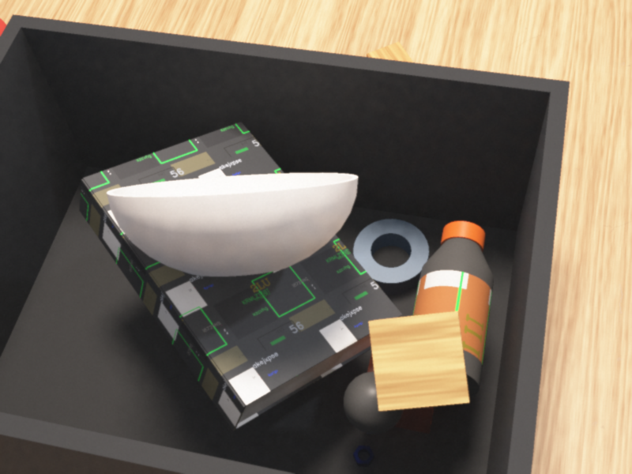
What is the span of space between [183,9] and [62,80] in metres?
0.238

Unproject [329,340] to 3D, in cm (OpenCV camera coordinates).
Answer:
(0.9, 6.6, 54.8)

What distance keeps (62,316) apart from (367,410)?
10.93 inches

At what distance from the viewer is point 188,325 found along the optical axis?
52.8 centimetres

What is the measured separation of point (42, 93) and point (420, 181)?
11.90 inches

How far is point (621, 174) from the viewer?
2.380 ft

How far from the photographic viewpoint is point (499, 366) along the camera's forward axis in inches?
25.09

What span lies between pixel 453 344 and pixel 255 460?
200mm

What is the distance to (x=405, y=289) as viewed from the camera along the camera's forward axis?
0.672 m

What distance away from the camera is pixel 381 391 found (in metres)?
0.489

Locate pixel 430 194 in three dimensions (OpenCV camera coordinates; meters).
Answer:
(0.091, -0.034, 0.683)

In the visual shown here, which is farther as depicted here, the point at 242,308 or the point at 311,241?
the point at 242,308

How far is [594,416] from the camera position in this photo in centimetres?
61.5

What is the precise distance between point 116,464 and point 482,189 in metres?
0.350

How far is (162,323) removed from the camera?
21.92 inches

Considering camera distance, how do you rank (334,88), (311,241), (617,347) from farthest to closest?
1. (617,347)
2. (334,88)
3. (311,241)

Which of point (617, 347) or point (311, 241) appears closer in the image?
point (311, 241)

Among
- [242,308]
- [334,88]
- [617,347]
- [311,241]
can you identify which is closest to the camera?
[311,241]

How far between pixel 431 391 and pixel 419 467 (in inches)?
5.43

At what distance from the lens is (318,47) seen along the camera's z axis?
0.829 meters

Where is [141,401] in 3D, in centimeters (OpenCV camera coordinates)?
(-13.0, 12.3, 64.1)

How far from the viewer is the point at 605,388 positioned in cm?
62.6
